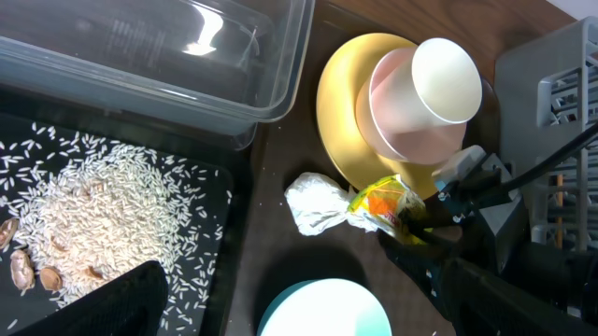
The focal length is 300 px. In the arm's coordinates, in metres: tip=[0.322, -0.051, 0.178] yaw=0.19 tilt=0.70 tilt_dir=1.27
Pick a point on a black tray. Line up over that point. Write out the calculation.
Black tray: at (25, 107)
Spot straight below the gripper: (221, 236)
Gap right in the image ≈ -0.146 m
Gap up in the image ≈ 0.094 m
Image right, in the arm's axes = (cos(yaw), sin(yaw)) = (cos(0.19), sin(0.19)) = (0.982, 0.189)
Image up, in the arm's axes = (-sin(yaw), cos(yaw)) = (-0.189, 0.982)
Move = gap right * image right + gap up * image up = -0.146 * (0.982, 0.189) + 0.094 * (-0.189, 0.982) = (-0.161, 0.065) m
Target = tip + move = (0.322, -0.051) + (-0.161, 0.065) = (0.161, 0.014) m
Distance to move = sqrt((-0.161)^2 + 0.065^2) = 0.174 m
Lined up before moving (within 0.02 m)? 0.174 >= 0.02, so no
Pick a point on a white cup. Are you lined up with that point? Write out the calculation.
White cup: at (426, 97)
Spot straight below the gripper: (221, 236)
Gap right in the image ≈ 0.148 m
Gap up in the image ≈ 0.116 m
Image right, in the arm's axes = (cos(yaw), sin(yaw)) = (cos(0.19), sin(0.19)) = (0.982, 0.189)
Image up, in the arm's axes = (-sin(yaw), cos(yaw)) = (-0.189, 0.982)
Move = gap right * image right + gap up * image up = 0.148 * (0.982, 0.189) + 0.116 * (-0.189, 0.982) = (0.123, 0.142) m
Target = tip + move = (0.322, -0.051) + (0.123, 0.142) = (0.445, 0.091) m
Distance to move = sqrt(0.123^2 + 0.142^2) = 0.188 m
Lined up (within 0.02 m)? 0.188 >= 0.02, so no
